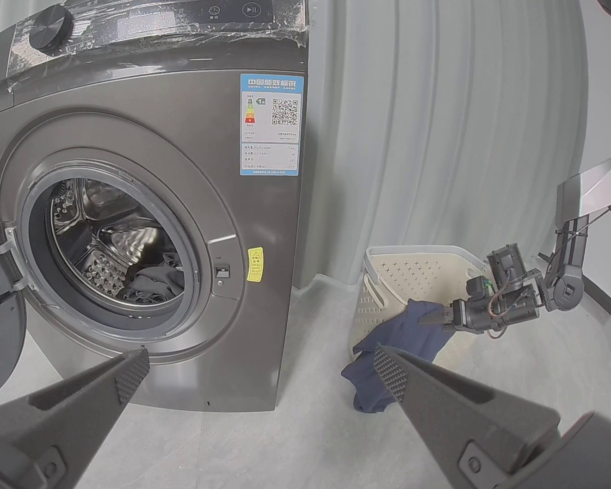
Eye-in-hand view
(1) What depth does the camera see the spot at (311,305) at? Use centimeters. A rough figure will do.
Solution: 97cm
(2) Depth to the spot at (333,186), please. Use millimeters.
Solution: 941mm
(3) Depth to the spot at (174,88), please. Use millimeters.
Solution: 195mm
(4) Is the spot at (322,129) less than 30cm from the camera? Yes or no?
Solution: no
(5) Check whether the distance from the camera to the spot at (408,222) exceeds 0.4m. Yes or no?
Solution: yes
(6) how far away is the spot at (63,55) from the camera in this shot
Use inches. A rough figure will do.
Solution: 5in
